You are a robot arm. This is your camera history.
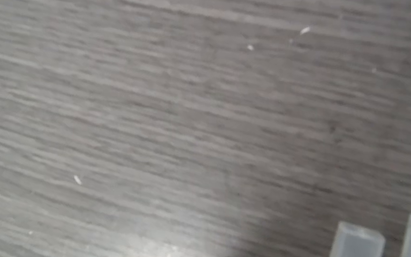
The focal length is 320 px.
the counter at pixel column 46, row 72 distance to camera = 0.106 m.
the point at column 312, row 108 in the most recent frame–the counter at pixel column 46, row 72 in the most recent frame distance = 0.081 m.
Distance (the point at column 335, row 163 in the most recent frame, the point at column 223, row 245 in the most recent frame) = 0.040 m.
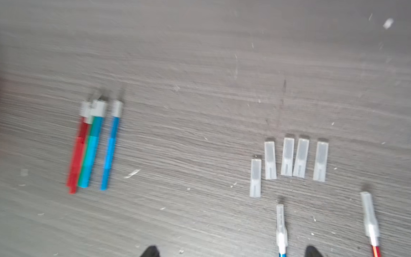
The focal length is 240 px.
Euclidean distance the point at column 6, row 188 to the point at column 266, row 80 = 0.435 m.
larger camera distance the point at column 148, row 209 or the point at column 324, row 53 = The point at column 148, row 209.
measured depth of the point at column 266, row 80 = 0.298 m.
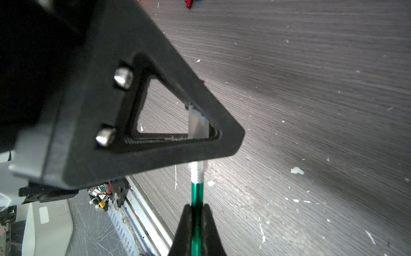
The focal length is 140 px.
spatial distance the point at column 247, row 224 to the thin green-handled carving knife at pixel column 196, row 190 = 0.132 m.
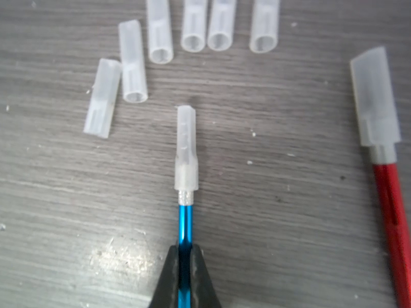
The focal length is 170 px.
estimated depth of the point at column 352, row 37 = 0.097 m.
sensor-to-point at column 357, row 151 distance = 0.097 m.
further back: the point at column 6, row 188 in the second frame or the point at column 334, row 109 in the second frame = The point at column 6, row 188 in the second frame.
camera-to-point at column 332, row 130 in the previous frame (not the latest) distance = 0.134 m.
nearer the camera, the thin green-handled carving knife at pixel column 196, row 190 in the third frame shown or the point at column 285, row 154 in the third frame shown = The thin green-handled carving knife at pixel column 196, row 190 in the third frame shown.
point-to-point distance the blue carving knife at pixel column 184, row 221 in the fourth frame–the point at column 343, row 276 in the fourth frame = 0.085 m.
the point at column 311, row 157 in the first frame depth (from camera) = 0.085 m.
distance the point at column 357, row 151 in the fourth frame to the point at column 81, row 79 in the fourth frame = 0.157 m.
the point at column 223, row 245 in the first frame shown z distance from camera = 0.096 m.
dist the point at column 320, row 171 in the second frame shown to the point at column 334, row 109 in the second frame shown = 0.071 m.
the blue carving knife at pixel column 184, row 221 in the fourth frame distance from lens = 0.086 m.
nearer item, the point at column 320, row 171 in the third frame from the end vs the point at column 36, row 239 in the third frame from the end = The point at column 320, row 171 in the third frame from the end.
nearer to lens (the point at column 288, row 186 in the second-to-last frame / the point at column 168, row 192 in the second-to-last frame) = The point at column 288, row 186 in the second-to-last frame.
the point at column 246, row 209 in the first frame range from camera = 0.092 m.
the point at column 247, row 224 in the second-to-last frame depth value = 0.174 m.
